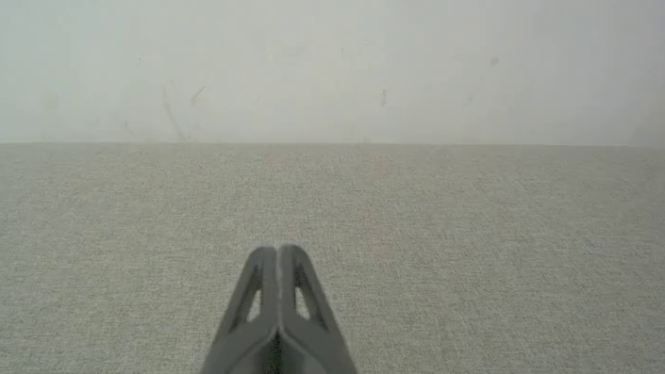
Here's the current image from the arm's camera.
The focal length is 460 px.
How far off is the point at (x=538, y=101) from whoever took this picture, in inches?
Roughly 22.5 inches.
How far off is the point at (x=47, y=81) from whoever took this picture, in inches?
Roughly 19.6 inches.
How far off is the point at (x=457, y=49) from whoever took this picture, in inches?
Roughly 20.7 inches.
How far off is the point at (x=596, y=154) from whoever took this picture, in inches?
Roughly 16.3 inches.
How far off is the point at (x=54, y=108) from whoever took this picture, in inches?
Roughly 20.3 inches.
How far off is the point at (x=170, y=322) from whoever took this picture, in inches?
Roughly 9.0 inches.
